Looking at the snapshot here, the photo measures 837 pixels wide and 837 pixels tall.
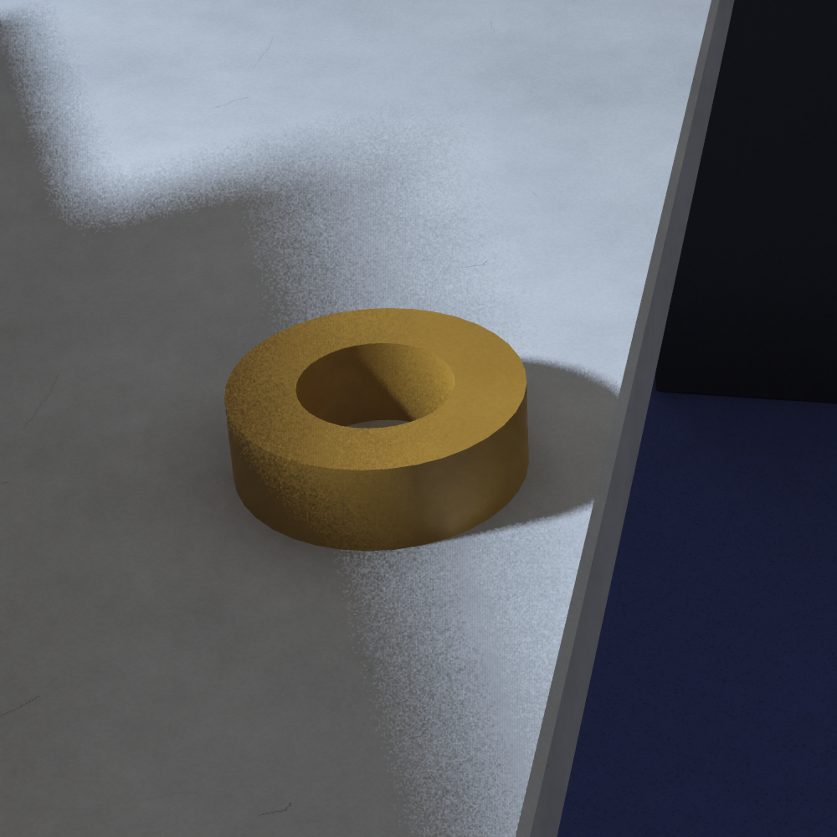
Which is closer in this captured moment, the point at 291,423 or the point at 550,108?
the point at 291,423

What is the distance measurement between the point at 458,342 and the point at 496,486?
0.037 metres

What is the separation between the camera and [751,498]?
69.15 inches

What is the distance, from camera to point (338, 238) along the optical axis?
529 mm

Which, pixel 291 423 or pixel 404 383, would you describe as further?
pixel 404 383

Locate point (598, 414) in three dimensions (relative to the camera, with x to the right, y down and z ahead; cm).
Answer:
(3.8, -0.1, 45.8)

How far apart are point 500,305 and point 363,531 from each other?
0.317 feet

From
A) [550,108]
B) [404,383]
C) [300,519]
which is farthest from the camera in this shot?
[550,108]

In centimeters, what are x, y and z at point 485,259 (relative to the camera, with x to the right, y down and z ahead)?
(1.6, -3.8, 51.7)

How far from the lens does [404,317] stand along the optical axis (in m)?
0.458

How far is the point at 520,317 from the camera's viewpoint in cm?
49.3

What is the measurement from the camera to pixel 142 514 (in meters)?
0.436

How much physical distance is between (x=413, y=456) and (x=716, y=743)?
1.140m

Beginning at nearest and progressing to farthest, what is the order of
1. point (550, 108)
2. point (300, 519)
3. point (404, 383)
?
point (300, 519), point (404, 383), point (550, 108)

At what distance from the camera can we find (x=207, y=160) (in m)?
0.569

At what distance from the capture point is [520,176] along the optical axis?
55.2 cm

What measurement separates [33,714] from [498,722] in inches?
3.25

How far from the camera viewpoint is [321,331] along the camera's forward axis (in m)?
0.455

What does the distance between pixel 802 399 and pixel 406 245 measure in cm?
138.3

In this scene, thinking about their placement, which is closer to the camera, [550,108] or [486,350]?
[486,350]

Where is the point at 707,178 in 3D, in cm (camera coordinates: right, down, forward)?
(23.5, -19.5, 177.0)

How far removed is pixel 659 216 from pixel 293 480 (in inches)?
6.00

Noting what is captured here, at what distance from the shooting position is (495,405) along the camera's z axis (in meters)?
0.428
